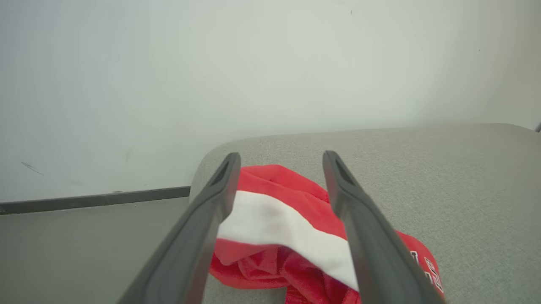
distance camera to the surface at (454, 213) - 0.304m
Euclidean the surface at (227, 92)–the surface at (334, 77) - 0.292m
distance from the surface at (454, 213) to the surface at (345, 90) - 0.424m
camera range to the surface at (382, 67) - 0.580m
